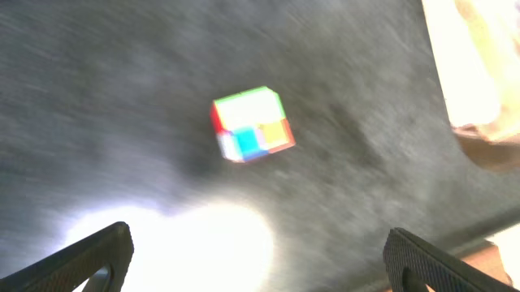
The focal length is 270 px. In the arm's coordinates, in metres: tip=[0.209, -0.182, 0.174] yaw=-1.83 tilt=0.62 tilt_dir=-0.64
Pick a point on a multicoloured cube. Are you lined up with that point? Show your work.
Multicoloured cube: at (253, 124)
Where the gripper would land if lowered vertically: (215, 191)
Offset right in the image ≈ 0.025 m
Offset up in the image ≈ 0.061 m
Image right, in the arm's axes = (cos(yaw), sin(yaw)) = (cos(-1.83), sin(-1.83)) = (-0.256, -0.967)
Image up, in the arm's axes = (-sin(yaw), cos(yaw)) = (0.967, -0.256)
Move = offset right * image right + offset up * image up = 0.025 * (-0.256, -0.967) + 0.061 * (0.967, -0.256) = (0.053, -0.040) m
Target = tip + move = (0.209, -0.182) + (0.053, -0.040) = (0.262, -0.222) m
Length of the move = sqrt(0.053^2 + (-0.040)^2) = 0.066 m
Lined up (within 0.02 m)? 0.066 >= 0.02, so no
